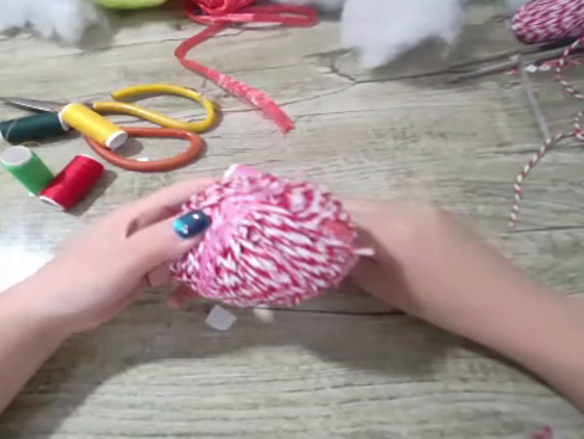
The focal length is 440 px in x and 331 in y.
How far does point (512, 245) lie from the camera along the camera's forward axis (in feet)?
1.048

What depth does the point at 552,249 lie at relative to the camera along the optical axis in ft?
1.056

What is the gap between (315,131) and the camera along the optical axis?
0.349m

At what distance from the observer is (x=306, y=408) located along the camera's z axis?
0.253 meters

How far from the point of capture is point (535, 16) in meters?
0.388

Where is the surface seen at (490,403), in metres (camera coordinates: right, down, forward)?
(0.097, 0.125, 0.270)

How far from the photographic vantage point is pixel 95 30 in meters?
0.370

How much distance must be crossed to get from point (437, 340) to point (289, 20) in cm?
35.5

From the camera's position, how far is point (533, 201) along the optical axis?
1.109 feet

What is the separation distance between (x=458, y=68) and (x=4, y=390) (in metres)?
0.431

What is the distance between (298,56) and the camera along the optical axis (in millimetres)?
389

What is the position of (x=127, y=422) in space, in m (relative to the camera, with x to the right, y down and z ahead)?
(-0.089, 0.149, 0.233)

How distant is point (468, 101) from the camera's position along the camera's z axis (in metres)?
0.378

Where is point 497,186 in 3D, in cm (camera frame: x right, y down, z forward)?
(13.0, -3.0, 34.2)
